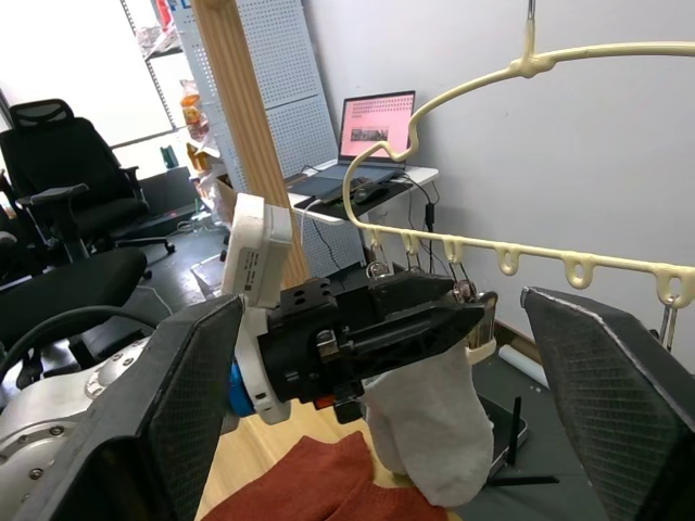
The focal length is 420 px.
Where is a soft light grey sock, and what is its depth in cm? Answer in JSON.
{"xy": [430, 428], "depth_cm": 32.2}
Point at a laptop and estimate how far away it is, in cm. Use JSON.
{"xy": [373, 118], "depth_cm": 139.7}
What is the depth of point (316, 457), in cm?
40.9
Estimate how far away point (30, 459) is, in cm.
19.8
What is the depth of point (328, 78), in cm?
168.3
